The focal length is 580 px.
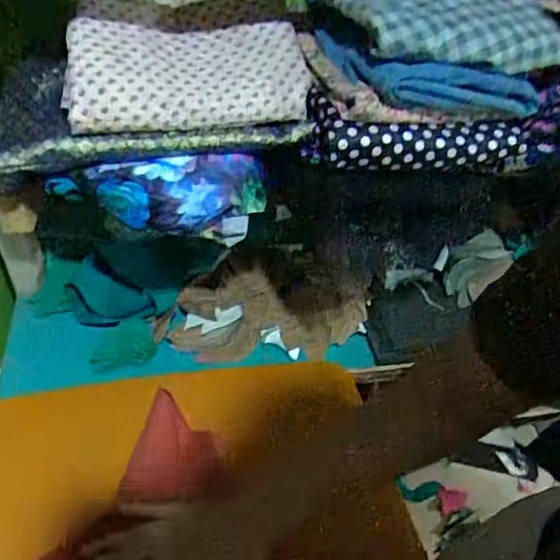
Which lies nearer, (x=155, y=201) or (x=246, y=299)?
(x=155, y=201)

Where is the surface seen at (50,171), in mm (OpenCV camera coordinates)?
(-245, -115, 618)

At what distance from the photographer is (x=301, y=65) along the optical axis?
24.73 inches

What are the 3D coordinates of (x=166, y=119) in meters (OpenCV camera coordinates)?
(-0.117, -0.166, 0.597)

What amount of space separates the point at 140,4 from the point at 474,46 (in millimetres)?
356

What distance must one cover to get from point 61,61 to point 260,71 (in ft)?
0.74

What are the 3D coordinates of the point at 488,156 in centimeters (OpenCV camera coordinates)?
(23.1, -13.6, 64.2)

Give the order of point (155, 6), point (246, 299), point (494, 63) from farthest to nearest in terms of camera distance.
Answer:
1. point (246, 299)
2. point (155, 6)
3. point (494, 63)

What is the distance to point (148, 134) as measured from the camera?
60.1 cm

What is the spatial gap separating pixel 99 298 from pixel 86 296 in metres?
0.02

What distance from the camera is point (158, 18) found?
2.097 ft

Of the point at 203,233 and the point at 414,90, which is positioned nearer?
the point at 414,90

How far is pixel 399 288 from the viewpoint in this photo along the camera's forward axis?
90.6 centimetres

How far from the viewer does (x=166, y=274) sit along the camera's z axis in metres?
0.89

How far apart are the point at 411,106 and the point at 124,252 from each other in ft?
1.54

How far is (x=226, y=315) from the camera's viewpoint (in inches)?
32.94

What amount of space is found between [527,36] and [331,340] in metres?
0.46

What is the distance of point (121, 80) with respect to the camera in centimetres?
58.5

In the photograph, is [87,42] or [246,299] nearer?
[87,42]

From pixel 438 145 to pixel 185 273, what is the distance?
44.1cm

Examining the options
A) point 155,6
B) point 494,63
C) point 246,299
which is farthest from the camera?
point 246,299

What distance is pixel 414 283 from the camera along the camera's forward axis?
907 mm

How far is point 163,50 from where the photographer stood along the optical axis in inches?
24.44
